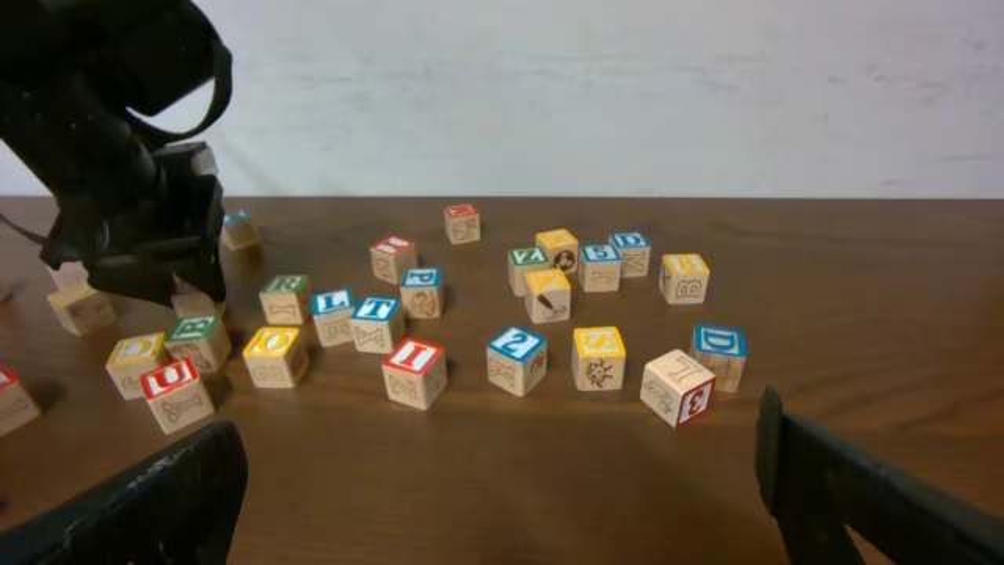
Could you estimate how far the yellow-topped cube at (598, 344) is from the camera (inches)? Roughly is fine. Digits only.
13
